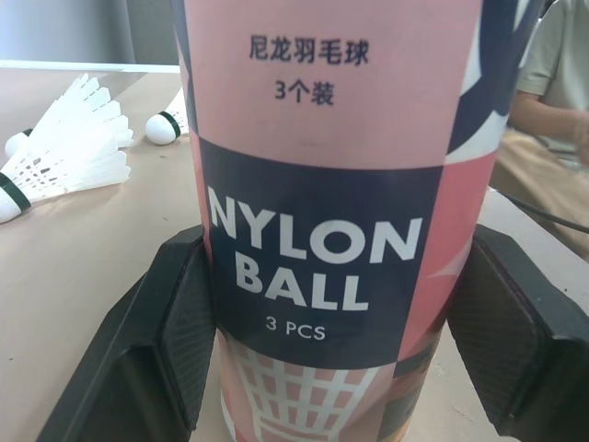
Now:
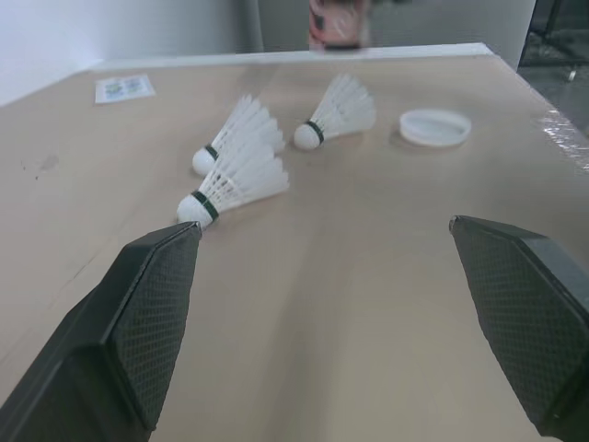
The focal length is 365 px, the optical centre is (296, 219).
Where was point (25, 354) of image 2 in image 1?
out of view
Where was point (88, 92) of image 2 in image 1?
out of view
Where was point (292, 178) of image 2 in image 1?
[138, 170]
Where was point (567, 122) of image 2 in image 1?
hidden
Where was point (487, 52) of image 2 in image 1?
hidden
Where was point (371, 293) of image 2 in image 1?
hidden
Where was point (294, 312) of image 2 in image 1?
hidden
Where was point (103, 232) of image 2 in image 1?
out of view
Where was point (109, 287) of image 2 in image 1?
on the gripper
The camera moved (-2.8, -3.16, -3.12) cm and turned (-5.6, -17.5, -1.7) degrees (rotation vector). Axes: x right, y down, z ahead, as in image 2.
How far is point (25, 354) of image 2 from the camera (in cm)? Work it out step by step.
Match in image 1: out of view, so can't triangulate
Estimated depth ≈ 19.6 cm
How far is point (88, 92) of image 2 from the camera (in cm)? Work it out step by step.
Match in image 1: out of view, so can't triangulate
Estimated depth ≈ 65.9 cm
